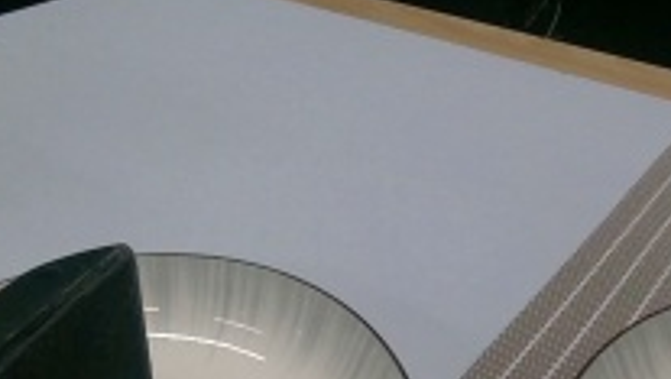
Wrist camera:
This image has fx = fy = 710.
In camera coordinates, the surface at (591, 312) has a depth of 10.2 inches.
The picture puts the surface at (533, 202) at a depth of 12.9 inches.
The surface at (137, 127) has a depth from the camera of 16.4 inches.
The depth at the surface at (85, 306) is 3.1 inches.
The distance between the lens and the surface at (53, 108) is 17.3 inches.
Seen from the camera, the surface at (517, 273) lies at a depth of 11.2 inches.
